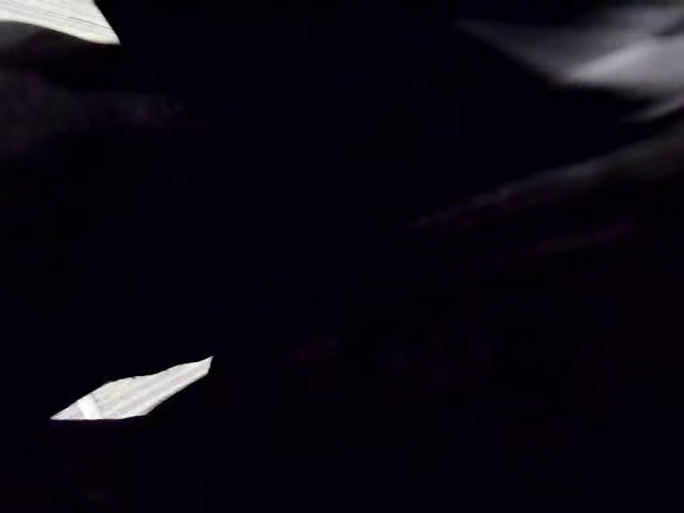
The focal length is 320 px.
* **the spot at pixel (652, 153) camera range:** 8.1 cm
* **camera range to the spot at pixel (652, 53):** 8.0 cm
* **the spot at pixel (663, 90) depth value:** 8.1 cm
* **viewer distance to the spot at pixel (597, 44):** 8.1 cm
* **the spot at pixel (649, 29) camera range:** 7.9 cm
